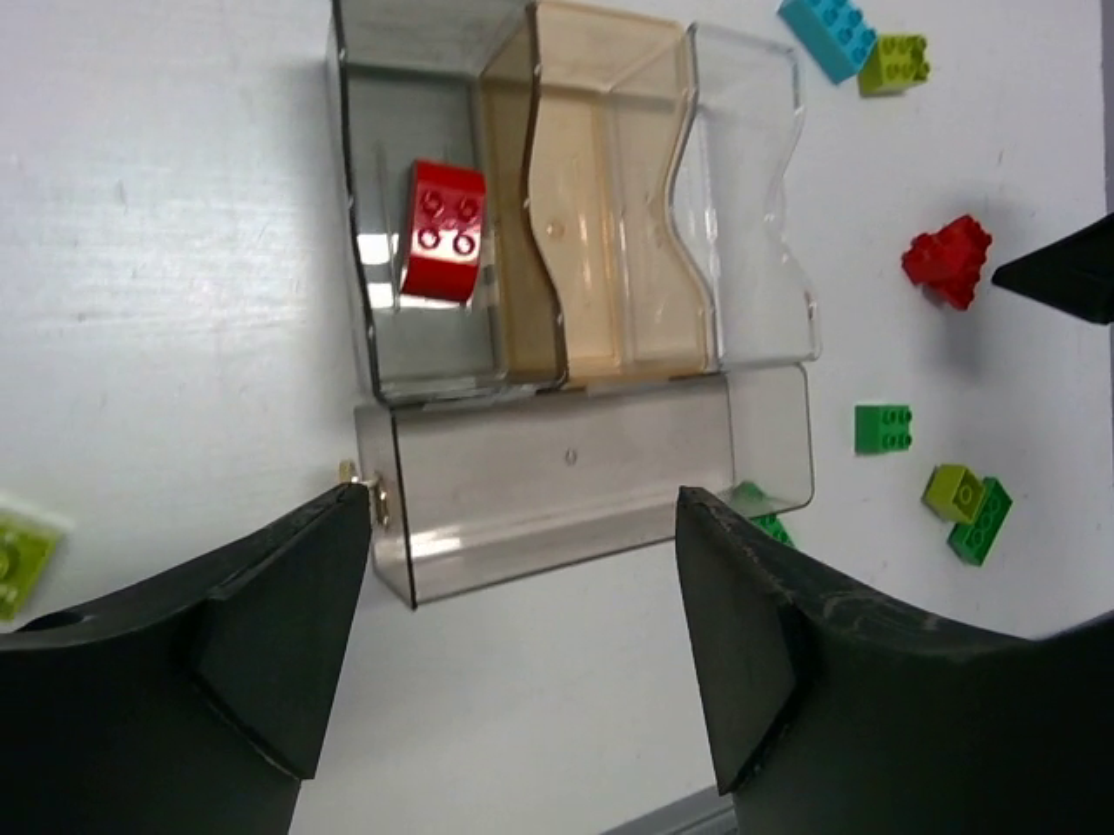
Q: Wedging a spacer between the small green brick at x=972, y=540 and the red lego at x=446, y=195, should it be placed just left or right of the red lego at x=446, y=195 in the image?
Options: right | left
A: right
Q: In a mirror-image copy of this picture, where would the small green brick at x=972, y=540 be relative to the red lego at x=446, y=195: right or left?
Options: left | right
A: left
